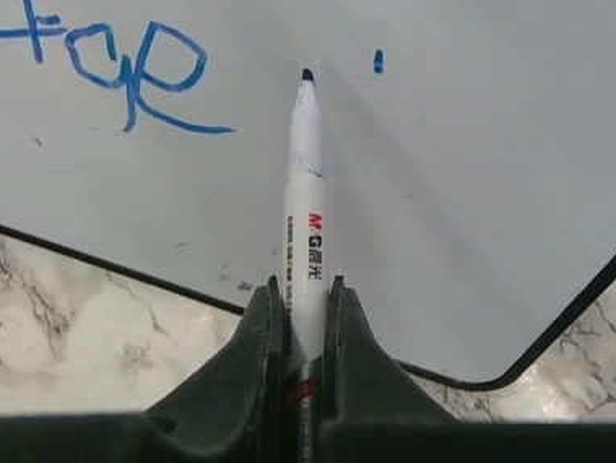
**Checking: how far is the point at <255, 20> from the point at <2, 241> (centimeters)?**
20.9 cm

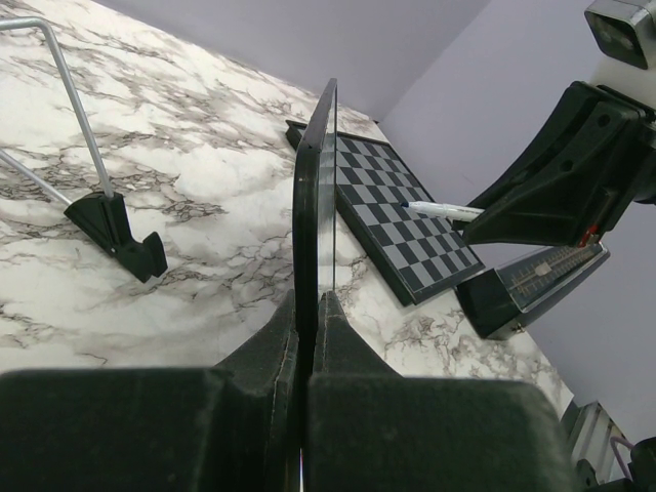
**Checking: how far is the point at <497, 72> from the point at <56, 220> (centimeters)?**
81.9 cm

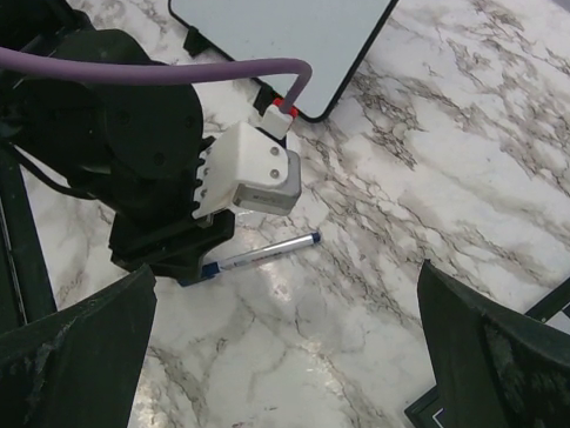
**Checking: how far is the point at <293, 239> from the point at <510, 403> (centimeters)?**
37.2 cm

